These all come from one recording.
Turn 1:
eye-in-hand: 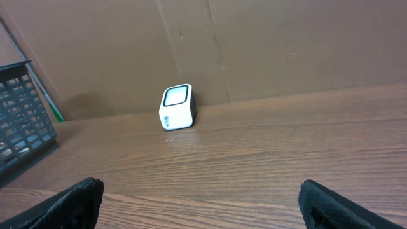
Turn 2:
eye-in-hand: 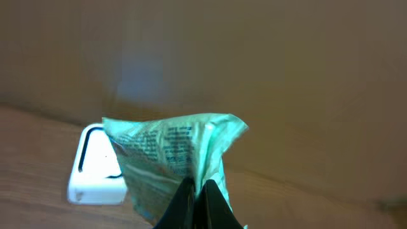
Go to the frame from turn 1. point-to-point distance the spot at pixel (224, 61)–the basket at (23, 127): 61 cm
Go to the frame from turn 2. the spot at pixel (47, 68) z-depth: 36 cm
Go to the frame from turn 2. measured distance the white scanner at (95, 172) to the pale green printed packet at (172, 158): 30 cm
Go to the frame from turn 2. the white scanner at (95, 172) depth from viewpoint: 33 cm
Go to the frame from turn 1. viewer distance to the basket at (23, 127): 59 cm
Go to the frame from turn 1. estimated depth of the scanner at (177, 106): 55 cm
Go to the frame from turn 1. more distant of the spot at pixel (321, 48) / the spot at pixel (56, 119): the spot at pixel (56, 119)
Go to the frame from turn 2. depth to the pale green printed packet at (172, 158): 9 cm
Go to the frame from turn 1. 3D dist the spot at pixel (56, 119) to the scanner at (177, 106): 74 cm
